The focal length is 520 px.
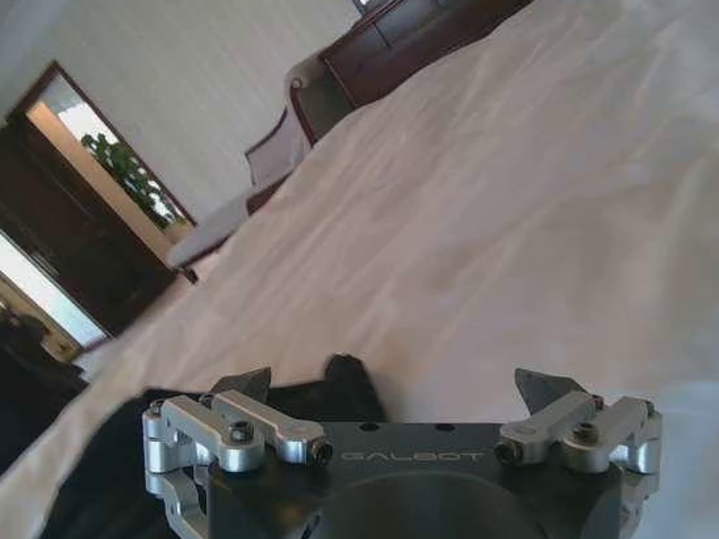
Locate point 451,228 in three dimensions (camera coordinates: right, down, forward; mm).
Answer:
(86, -39, 482)

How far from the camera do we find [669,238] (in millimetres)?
302

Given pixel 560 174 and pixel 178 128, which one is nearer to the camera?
pixel 560 174

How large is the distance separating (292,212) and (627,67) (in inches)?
25.32

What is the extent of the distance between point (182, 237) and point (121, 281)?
1.126 m

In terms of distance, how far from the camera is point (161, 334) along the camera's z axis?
0.814 m

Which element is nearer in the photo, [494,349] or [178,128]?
[494,349]

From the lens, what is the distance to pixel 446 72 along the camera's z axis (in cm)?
118.0

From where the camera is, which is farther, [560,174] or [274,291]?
[274,291]

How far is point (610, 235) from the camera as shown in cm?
34.1

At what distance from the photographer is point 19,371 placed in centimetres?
299.0

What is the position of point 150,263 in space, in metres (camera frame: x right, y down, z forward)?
(-2.049, -0.059, 5.077)

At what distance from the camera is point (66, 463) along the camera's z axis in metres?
0.591

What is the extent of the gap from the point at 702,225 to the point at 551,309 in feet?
0.320

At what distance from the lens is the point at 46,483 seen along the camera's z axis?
576mm

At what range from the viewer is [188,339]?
28.72 inches

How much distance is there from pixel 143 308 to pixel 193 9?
2.705m

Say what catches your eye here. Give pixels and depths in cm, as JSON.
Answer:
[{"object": "dark cloth", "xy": [107, 501], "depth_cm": 40.4}]
